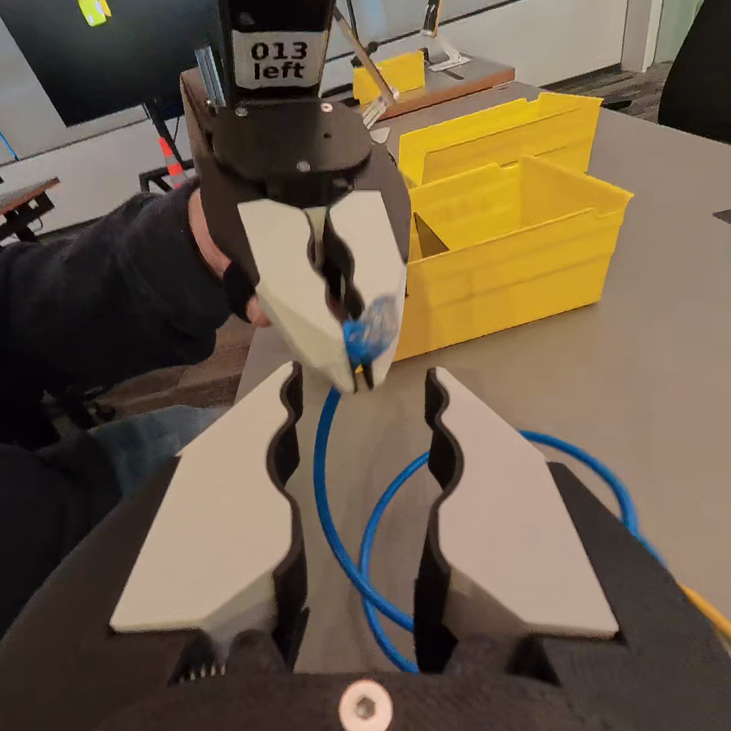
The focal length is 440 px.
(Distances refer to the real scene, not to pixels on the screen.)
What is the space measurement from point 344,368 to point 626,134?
37.58 inches

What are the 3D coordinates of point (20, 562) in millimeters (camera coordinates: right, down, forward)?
(-214, 124, 260)

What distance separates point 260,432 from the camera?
99mm

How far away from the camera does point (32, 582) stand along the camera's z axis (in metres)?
0.260

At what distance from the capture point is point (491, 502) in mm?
80

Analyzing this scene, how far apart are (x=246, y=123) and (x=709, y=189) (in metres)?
0.642

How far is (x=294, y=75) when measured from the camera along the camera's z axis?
0.212m

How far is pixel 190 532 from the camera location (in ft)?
0.239

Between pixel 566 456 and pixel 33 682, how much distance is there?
321 millimetres

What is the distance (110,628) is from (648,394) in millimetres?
381

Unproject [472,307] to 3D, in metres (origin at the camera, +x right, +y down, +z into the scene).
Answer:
(0.102, -0.052, 0.422)

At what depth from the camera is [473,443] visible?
9.6cm

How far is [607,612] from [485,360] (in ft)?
1.218

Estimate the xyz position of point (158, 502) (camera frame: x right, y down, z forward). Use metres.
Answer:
(-0.038, 0.026, 0.079)

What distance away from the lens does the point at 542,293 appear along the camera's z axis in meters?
0.426

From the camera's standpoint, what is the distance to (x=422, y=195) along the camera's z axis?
557 mm

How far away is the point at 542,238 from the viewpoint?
1.279 ft
